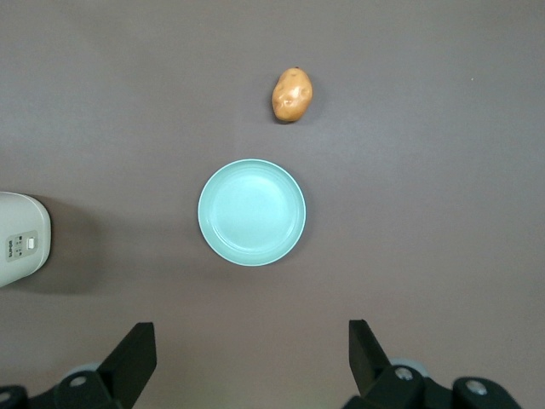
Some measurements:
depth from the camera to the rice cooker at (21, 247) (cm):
54.5
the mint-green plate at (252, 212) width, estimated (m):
0.199
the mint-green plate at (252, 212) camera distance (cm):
61.9
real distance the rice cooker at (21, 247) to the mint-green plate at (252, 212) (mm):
393
